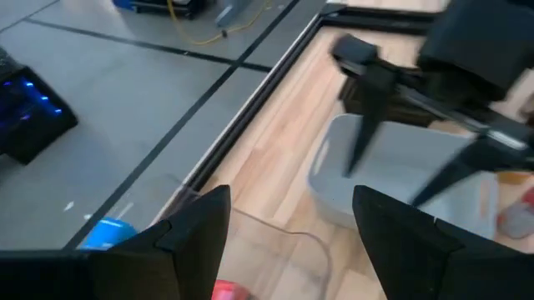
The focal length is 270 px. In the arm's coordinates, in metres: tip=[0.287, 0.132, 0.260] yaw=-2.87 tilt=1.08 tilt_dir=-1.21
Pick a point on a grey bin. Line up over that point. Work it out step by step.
Grey bin: pixel (410, 150)
Going straight down, the gripper lands: below the picture
Offset right in the picture ≈ 0.155 m
Offset up in the picture ≈ 0.196 m
Picture right, in the arm's axes = (cos(yaw), sin(yaw)) = (cos(-2.87), sin(-2.87)) = (-0.963, -0.268)
Picture up, in the arm's axes = (-sin(yaw), cos(yaw)) = (0.268, -0.963)
Move = offset right * picture right + offset up * picture up = 0.155 * (-0.963, -0.268) + 0.196 * (0.268, -0.963) = (-0.097, -0.230) m
New position = tip + move = (0.287, 0.132) + (-0.097, -0.230) = (0.190, -0.098) m
Length of the move = sqrt((-0.097)^2 + (-0.230)^2) = 0.250 m
Lined up already (within 0.02 m)? 0.250 >= 0.02, so no
